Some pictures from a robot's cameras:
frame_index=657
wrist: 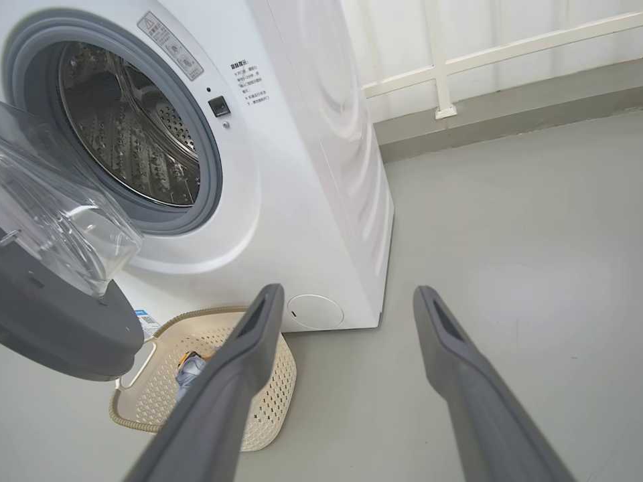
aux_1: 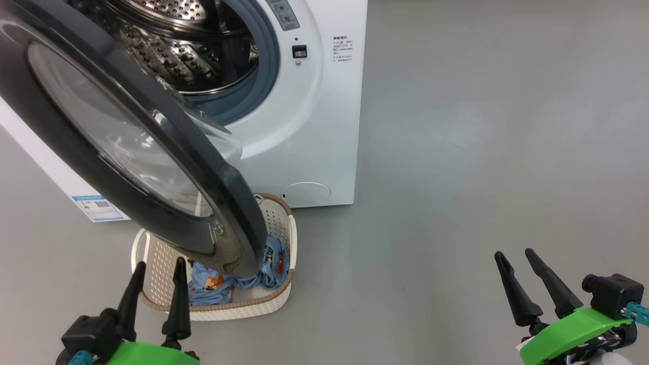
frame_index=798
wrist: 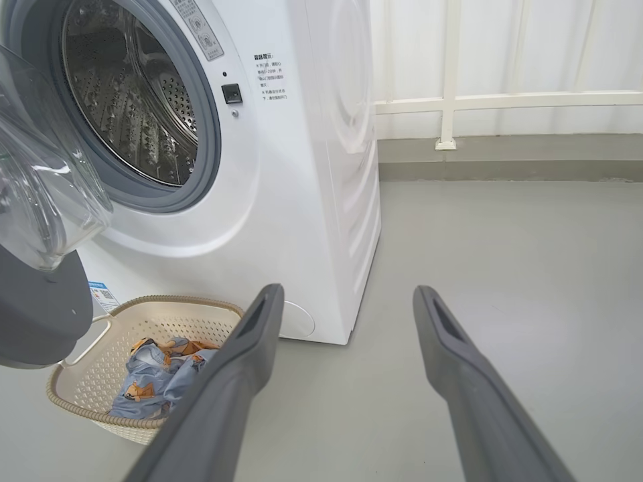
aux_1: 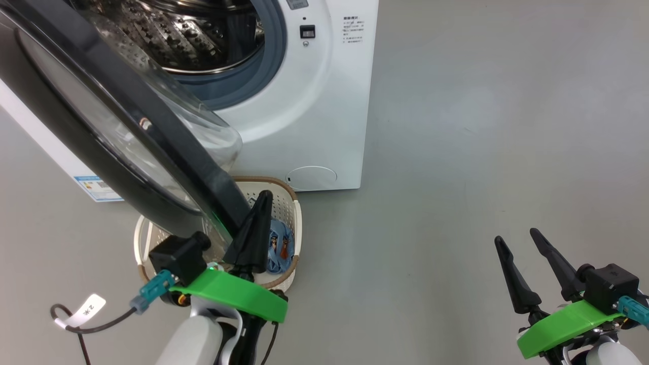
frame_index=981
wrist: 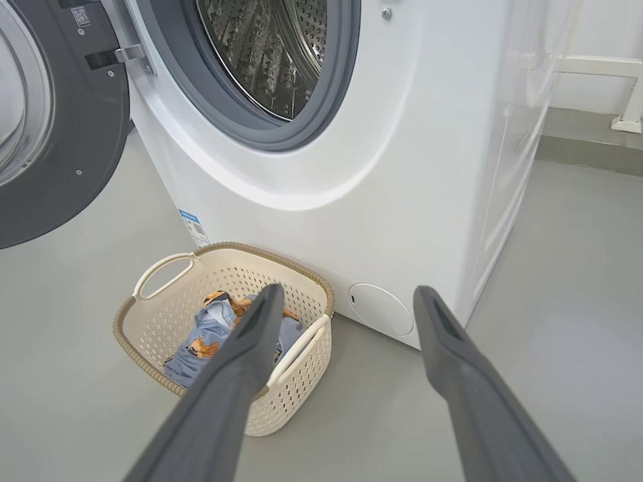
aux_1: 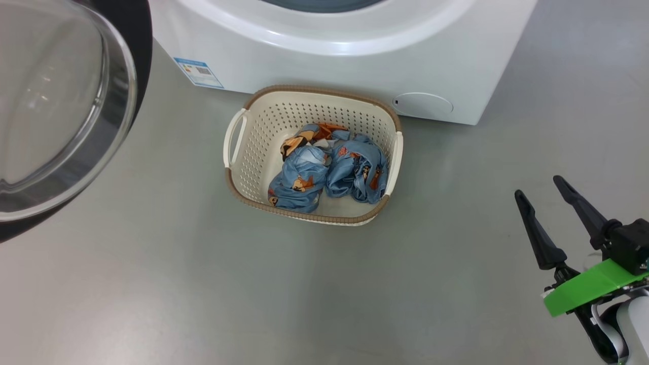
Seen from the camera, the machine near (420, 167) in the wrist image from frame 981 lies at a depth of 28.9 cm.
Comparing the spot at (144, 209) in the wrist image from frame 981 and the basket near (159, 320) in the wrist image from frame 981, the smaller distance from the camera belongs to the basket near (159, 320) in the wrist image from frame 981.
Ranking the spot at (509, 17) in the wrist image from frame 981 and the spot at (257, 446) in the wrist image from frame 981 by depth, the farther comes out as the spot at (257, 446) in the wrist image from frame 981.
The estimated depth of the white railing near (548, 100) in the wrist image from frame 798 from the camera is 94.1 cm.
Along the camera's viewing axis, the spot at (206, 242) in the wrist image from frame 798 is 54.6 cm out.
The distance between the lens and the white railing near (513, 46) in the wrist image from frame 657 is 93.7 cm.
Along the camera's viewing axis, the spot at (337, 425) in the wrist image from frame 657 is 49.5 cm out.
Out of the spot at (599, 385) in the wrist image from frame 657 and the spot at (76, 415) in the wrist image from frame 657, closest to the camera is the spot at (599, 385) in the wrist image from frame 657.
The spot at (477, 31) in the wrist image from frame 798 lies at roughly 93.7 cm from the camera.
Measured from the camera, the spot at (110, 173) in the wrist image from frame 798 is 52.2 cm away.
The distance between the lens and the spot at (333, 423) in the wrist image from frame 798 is 48.8 cm.
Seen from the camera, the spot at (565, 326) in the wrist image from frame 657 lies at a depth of 46.9 cm.
